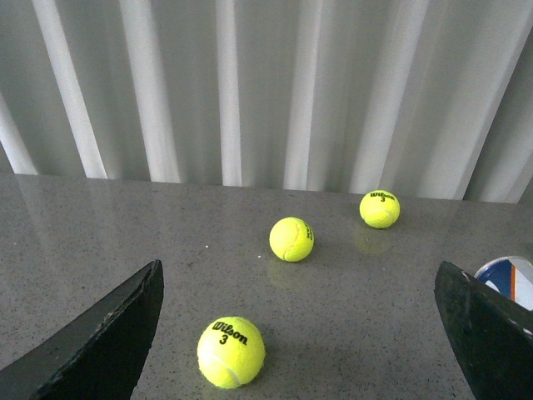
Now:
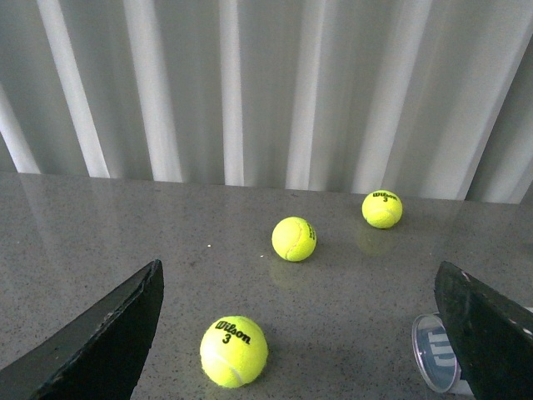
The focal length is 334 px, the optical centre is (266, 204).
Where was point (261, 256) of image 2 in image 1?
[259, 256]
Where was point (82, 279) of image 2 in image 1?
[79, 280]
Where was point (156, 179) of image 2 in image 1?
[153, 180]
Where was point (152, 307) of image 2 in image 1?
on the gripper
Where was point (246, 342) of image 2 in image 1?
[243, 342]
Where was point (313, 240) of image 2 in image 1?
[311, 240]
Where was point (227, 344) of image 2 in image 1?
[224, 345]
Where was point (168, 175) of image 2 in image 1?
[166, 176]
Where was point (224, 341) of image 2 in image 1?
[221, 342]
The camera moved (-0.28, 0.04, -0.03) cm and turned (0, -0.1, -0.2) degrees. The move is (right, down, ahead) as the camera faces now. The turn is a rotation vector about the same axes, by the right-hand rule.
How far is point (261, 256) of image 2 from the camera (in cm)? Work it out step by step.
In image 1: (259, 256)
Lens distortion: small
Without the rotation = (259, 256) rotated by (0, 0.1, 0.2) degrees = (259, 256)
Shift in x = 259 − 261 = -2 px, too small to triangulate
Depth by eye ≈ 52.1 cm
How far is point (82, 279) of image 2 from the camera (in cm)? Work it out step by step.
In image 1: (79, 280)
Lens distortion: small
Without the rotation = (79, 280) rotated by (0, 0.1, 0.2) degrees = (80, 279)
Shift in x = 80 − 82 = -2 px, too small to triangulate
Depth by eye ≈ 45.7 cm
